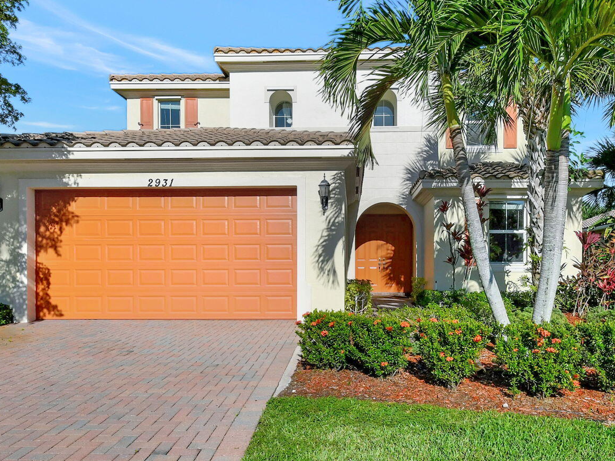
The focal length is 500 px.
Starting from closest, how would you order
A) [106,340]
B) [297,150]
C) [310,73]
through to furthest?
[106,340] < [297,150] < [310,73]

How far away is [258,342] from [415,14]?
5392mm

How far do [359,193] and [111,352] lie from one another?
882 cm

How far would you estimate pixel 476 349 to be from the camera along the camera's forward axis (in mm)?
5266

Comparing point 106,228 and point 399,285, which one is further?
point 399,285

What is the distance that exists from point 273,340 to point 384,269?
8749 millimetres

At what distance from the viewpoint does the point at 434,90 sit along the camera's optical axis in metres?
8.15

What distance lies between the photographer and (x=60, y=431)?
4.38 meters

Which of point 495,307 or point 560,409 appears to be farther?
point 495,307

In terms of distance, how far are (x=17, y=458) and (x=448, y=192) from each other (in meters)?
11.3

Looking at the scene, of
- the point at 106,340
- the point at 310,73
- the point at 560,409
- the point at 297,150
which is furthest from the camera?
the point at 310,73

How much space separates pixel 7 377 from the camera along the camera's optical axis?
20.7 feet

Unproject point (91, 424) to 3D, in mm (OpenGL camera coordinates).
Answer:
(-1923, -1751, -4514)

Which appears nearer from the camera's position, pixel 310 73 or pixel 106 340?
pixel 106 340

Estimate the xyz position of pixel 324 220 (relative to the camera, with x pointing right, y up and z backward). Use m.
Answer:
(0.39, 0.19, -10.51)

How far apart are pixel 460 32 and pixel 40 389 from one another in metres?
6.23

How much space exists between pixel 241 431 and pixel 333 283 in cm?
638

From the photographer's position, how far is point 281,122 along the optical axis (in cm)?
1691

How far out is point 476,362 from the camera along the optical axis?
5352 mm

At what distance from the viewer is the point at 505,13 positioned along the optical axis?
17.7 feet

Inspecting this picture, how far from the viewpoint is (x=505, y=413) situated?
4.53 metres

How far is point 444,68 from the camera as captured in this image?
238 inches

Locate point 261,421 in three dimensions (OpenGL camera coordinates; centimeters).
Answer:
(-41, -173, -443)
